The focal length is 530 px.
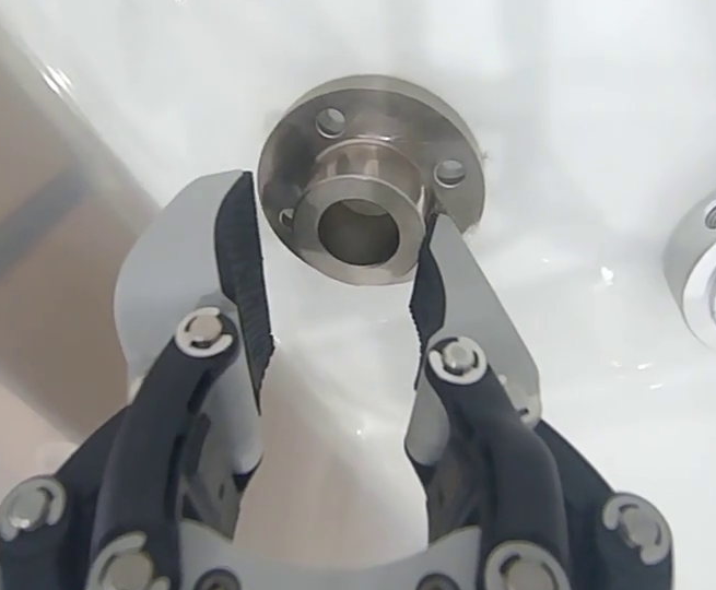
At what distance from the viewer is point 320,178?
0.396 feet

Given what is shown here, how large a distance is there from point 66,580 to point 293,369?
0.386 ft

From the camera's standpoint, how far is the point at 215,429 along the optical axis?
0.296 ft

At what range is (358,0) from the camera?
0.342 feet

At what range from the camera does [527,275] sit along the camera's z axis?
0.473ft

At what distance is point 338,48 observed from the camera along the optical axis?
0.112 m

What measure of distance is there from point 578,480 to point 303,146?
0.087m

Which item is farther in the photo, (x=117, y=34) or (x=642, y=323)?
(x=642, y=323)

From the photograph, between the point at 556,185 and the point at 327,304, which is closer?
the point at 556,185

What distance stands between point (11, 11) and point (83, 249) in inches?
2.44

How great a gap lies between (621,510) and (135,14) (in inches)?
5.33

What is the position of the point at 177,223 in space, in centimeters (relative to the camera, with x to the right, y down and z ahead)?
(-3.9, -1.5, 11.1)

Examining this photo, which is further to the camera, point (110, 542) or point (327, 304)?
point (327, 304)

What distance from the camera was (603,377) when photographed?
0.165 metres

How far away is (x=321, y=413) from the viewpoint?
0.195 metres

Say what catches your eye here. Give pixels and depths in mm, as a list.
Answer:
- flanged metal hub [360, 183]: 117 mm

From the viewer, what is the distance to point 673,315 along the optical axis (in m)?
0.145

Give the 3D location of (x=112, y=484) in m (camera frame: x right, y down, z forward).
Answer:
(-0.033, 0.026, 0.071)
